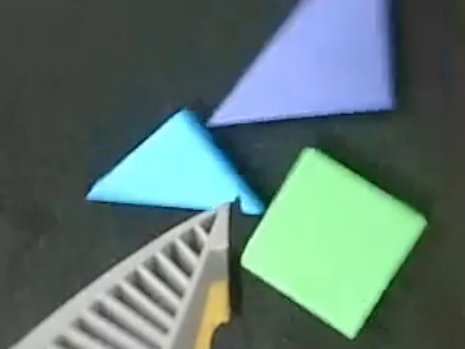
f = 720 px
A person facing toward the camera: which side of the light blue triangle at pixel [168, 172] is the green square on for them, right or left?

Left

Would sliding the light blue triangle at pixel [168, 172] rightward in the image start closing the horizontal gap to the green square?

Yes

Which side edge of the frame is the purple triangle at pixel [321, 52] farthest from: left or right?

Left

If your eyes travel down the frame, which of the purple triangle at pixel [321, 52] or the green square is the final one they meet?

The green square

